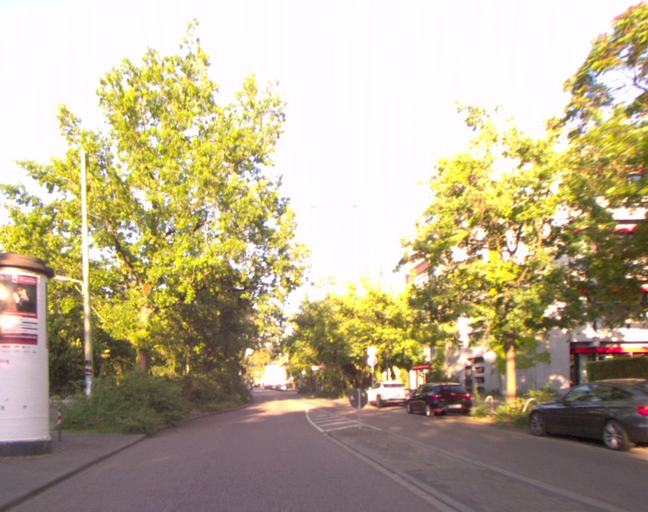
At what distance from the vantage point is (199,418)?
888 inches

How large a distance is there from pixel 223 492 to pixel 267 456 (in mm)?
3548

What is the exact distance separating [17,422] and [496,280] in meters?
14.0

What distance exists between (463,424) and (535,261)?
594 cm

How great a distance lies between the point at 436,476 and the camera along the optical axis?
323 inches

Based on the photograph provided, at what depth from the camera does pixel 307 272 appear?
84.4 ft

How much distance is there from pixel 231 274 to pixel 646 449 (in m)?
15.7

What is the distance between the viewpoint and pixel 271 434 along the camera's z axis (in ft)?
50.2

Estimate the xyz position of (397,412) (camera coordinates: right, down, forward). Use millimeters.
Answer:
(3623, 7733, 25410)

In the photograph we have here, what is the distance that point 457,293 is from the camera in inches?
751

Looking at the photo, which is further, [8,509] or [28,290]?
[28,290]

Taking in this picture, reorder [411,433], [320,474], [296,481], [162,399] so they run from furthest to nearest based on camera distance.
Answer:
[162,399] → [411,433] → [320,474] → [296,481]

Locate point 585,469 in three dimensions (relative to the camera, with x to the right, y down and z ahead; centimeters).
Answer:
(472, 388, 953)

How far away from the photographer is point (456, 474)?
847 cm

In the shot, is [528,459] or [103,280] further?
[103,280]

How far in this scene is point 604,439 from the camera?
37.8ft

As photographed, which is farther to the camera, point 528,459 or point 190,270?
point 190,270

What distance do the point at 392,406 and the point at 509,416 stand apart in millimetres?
13875

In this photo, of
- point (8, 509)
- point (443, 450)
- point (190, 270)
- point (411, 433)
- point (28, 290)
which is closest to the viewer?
point (8, 509)

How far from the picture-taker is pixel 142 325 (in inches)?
901

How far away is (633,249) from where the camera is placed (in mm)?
22379

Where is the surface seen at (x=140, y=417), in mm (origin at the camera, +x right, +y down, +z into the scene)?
(-5908, 5011, 15228)

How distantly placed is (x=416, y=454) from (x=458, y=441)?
10.1 feet
